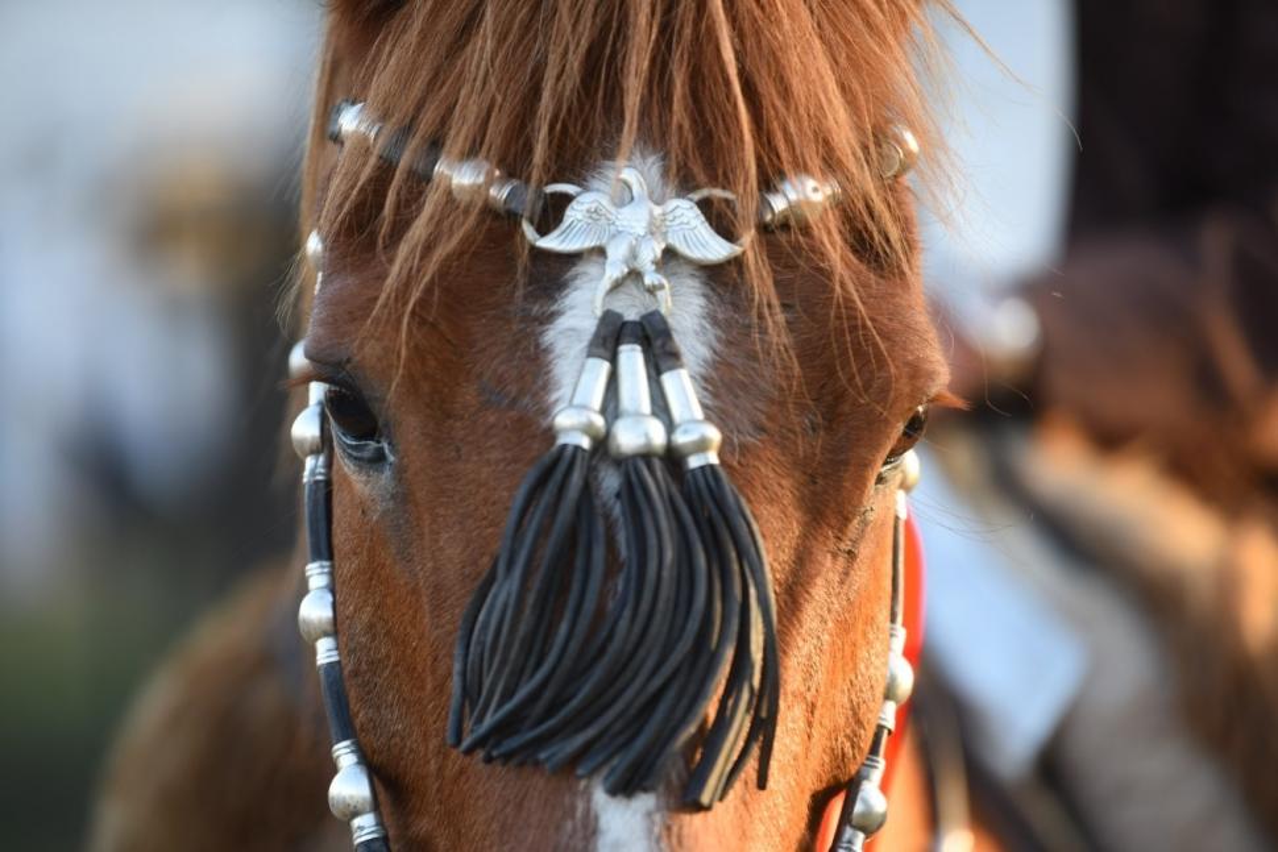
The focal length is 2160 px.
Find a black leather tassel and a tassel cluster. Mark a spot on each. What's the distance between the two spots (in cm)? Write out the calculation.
Black leather tassel: at (734, 587), depth ≈ 74.5 cm
Tassel cluster: at (634, 615), depth ≈ 73.2 cm
Offset across the image ≈ 3.5 cm
Depth offset = 74.5 - 73.2 = 1.3 cm
Straight-line distance = √(offset across the image² + depth offset²) = √(3.5² + 1.3²) = 3.7 cm
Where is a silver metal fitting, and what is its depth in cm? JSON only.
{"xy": [634, 408], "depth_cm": 75.4}
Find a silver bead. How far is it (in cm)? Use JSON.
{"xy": [797, 200], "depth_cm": 82.0}
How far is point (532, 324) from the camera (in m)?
0.788
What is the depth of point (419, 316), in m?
0.802
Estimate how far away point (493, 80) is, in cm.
82.0
